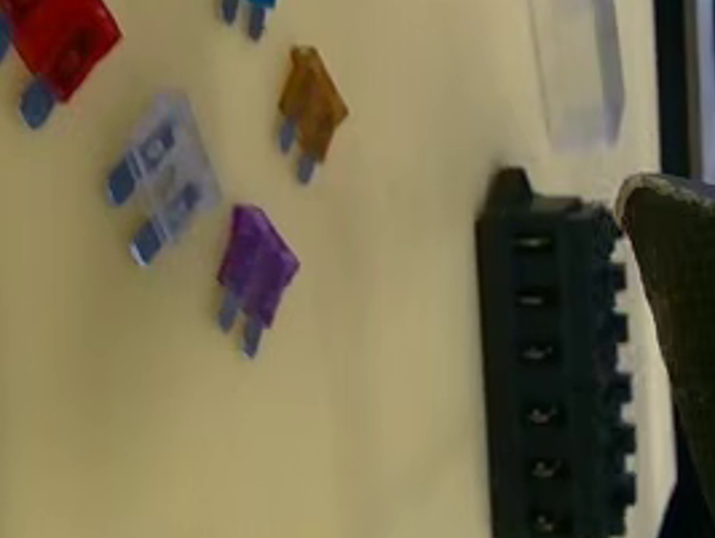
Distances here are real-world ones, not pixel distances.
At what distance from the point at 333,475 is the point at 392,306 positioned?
45 millimetres

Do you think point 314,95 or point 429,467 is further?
point 429,467

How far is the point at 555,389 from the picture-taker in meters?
0.300

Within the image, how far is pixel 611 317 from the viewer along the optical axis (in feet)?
1.011

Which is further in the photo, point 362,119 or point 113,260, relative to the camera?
point 362,119

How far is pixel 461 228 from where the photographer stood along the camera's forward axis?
282mm

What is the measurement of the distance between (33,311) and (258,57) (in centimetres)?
6.9

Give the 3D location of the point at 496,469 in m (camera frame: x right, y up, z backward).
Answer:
(0.036, -0.054, -0.307)

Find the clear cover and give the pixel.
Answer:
[574, 9]

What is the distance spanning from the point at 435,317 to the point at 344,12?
0.285ft

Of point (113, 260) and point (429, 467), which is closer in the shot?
point (113, 260)

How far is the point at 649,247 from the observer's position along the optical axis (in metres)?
0.106

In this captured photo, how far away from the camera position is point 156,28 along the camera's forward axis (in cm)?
14.0

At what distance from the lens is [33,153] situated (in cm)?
11.6

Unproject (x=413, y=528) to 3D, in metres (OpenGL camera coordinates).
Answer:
(0.011, -0.056, -0.244)

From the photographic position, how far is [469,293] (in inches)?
11.43

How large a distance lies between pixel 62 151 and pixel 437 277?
6.07 inches

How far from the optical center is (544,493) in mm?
306
